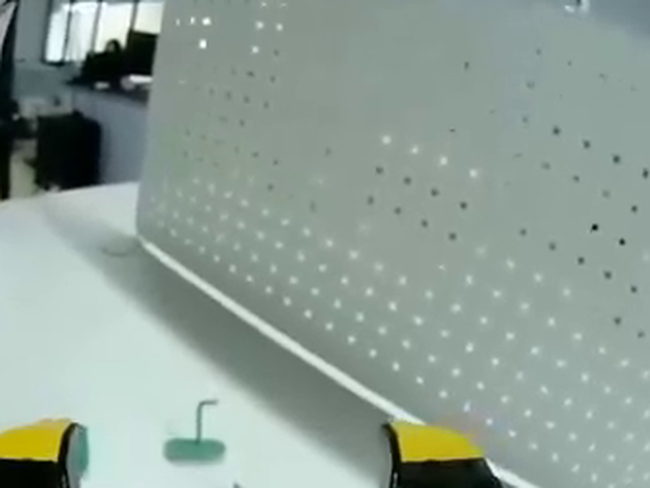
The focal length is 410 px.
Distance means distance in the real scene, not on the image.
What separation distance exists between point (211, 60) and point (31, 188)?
275.4 cm

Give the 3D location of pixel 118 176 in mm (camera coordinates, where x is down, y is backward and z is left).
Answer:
(-427, -2291, 1270)

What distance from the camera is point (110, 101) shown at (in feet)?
7.164

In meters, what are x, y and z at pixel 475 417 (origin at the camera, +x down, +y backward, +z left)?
(0.150, -0.324, -0.141)

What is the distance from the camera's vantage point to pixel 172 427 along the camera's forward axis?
0.280 m

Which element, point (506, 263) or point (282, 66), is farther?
point (282, 66)

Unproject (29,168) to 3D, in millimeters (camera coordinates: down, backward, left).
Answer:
(-621, -2637, 2348)

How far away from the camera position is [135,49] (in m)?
2.438

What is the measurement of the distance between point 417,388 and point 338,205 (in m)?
0.180

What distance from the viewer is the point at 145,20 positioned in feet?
12.981

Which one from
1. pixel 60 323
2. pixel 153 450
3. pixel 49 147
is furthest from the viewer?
pixel 49 147

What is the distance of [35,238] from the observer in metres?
0.454

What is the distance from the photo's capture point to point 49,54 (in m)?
3.840

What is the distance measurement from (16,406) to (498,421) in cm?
39.8

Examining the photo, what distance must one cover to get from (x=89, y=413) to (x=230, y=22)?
15.53 inches

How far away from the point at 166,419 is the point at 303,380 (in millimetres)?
140

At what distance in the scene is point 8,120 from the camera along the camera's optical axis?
26.59 inches

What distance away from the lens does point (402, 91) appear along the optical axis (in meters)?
0.307

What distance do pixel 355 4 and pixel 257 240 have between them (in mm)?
248

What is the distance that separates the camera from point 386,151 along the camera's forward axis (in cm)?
32.6

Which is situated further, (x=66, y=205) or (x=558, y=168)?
(x=66, y=205)

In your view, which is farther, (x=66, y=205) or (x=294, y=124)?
(x=66, y=205)

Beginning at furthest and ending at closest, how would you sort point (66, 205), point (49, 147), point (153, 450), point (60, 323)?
point (49, 147)
point (66, 205)
point (60, 323)
point (153, 450)
